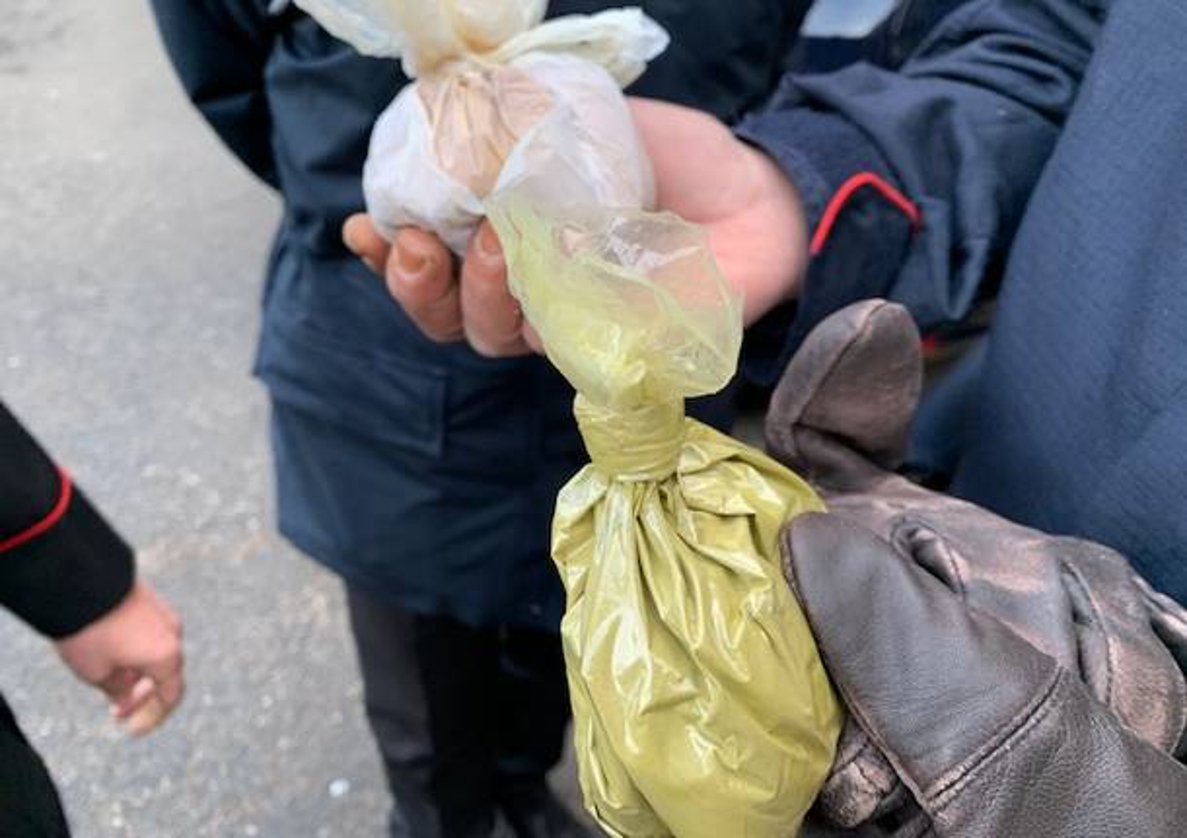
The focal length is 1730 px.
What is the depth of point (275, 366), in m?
1.263
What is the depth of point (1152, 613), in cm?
76.8
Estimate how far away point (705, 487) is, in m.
0.755
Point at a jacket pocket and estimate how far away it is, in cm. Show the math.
Position in the image: (355, 387)
Edges: (259, 350), (444, 422)
Apparent size = √((444 - 259)² + (422 - 350)²) = 199 px
True size ≈ 14.0 cm
Depth = focal length × true size / apparent size = 1730 × 14.0 / 199 = 121.7 cm
